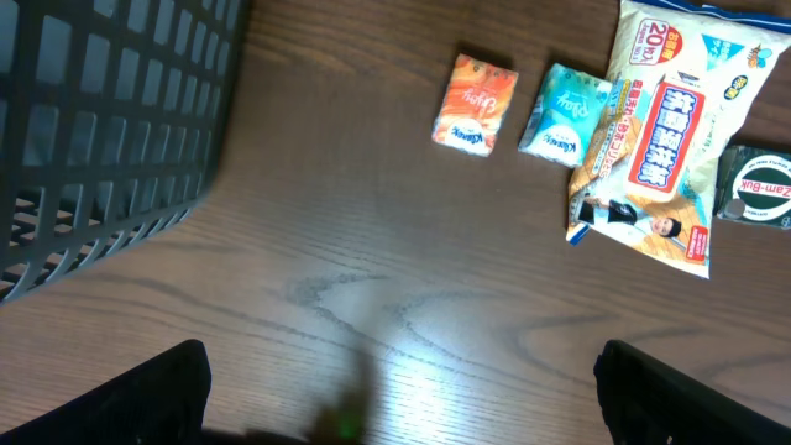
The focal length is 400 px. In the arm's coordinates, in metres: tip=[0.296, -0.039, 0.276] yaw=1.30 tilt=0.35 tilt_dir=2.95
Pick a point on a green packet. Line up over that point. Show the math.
Green packet: at (754, 181)
Going straight down, the gripper lands at: (405, 227)
Offset right in the picture ≈ 0.296 m
Offset up in the picture ≈ 0.048 m
Picture right, in the arm's axes = (cos(yaw), sin(yaw)) = (cos(1.30), sin(1.30)) = (0.267, 0.964)
Picture up, in the arm's axes = (-sin(yaw), cos(yaw)) = (-0.964, 0.267)
Move = offset right · picture right + offset up · picture up = 0.296 · (0.267, 0.964) + 0.048 · (-0.964, 0.267) = (0.033, 0.298) m
Target = tip + move = (0.296, -0.039) + (0.033, 0.298) = (0.329, 0.259) m
Distance to move = √(0.033² + 0.298²) = 0.300 m
Lined up already (within 0.02 m)? 0.300 ≥ 0.02, so no
